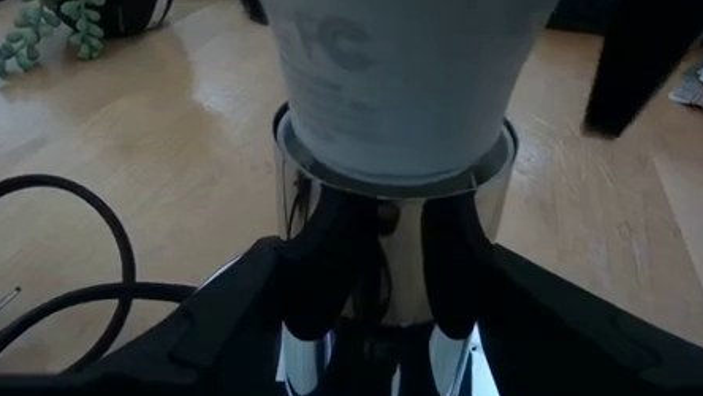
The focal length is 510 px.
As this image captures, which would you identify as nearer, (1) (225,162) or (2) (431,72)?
(2) (431,72)

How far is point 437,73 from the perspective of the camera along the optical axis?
0.220ft

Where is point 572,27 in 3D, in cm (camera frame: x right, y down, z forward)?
(15.7, -12.1, 36.3)

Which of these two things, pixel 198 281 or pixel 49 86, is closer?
pixel 198 281

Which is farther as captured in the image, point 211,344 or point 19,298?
point 19,298

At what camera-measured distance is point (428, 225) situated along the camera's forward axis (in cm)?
8.1

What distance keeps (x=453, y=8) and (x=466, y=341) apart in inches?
2.71

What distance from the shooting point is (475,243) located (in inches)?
3.43

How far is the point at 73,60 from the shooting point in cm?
29.6

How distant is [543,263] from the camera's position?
0.172m

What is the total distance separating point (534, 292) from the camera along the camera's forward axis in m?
0.082

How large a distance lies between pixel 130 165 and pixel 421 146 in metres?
0.168

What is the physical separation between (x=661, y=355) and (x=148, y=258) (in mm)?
146

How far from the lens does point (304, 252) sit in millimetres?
86

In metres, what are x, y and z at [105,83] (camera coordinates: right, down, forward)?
(-0.136, -0.063, 0.273)

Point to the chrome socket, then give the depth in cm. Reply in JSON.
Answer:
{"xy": [377, 303], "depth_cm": 9.0}

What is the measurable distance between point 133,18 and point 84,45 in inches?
1.61

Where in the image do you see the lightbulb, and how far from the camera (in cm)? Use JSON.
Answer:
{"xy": [398, 29], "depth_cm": 6.2}

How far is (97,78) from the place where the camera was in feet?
0.914
